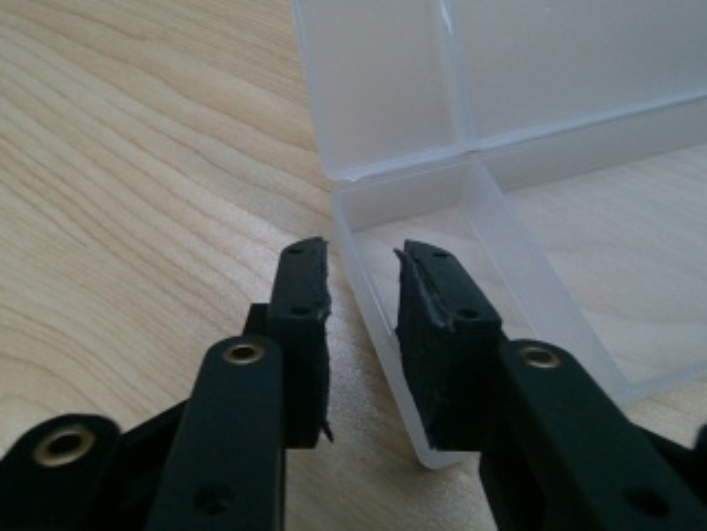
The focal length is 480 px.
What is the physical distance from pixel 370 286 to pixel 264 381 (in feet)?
0.23

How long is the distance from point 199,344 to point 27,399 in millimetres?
44

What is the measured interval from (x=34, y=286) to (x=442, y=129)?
0.417ft

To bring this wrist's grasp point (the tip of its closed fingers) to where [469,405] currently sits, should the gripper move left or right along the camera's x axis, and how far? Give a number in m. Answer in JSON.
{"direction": "right", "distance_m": 0.017}

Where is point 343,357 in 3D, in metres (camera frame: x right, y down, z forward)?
(-0.003, 0.024, 0.123)

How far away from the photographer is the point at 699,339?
0.13 m

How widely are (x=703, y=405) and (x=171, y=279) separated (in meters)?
0.14

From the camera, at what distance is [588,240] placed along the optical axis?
0.15 metres

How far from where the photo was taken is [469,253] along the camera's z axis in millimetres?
142

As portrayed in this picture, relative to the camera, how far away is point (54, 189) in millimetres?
149

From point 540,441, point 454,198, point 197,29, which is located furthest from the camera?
point 197,29

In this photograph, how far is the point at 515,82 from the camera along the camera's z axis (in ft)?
0.47

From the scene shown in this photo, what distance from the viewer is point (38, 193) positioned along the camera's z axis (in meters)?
0.15

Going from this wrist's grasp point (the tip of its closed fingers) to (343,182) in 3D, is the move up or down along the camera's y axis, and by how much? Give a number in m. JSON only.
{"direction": "up", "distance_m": 0.032}

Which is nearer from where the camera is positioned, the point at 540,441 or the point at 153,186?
the point at 540,441

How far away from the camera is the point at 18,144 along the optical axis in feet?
0.52

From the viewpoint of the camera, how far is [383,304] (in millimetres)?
133

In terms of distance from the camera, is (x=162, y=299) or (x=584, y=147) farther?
(x=584, y=147)

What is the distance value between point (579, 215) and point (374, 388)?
0.278 ft

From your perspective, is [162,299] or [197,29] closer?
[162,299]

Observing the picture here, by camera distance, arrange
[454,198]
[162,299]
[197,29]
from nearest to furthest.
[162,299] → [454,198] → [197,29]

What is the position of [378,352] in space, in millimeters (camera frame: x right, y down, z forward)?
(6, 22, 124)

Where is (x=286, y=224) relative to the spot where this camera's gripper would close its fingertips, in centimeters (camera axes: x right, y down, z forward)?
(-2.2, -1.9, 3.2)

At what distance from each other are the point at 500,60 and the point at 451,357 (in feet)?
0.33

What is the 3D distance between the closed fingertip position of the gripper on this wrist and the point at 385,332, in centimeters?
2.0

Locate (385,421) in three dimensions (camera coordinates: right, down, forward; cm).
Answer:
(0.7, 3.7, 11.5)

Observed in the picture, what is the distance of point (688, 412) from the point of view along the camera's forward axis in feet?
0.39
